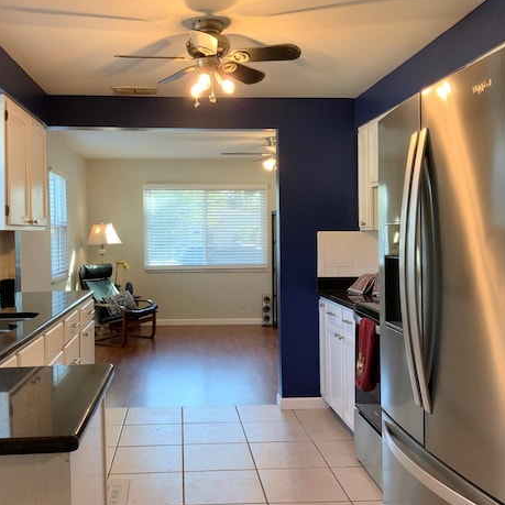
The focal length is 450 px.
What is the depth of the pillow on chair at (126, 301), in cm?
582.2
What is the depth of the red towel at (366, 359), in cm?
232.8
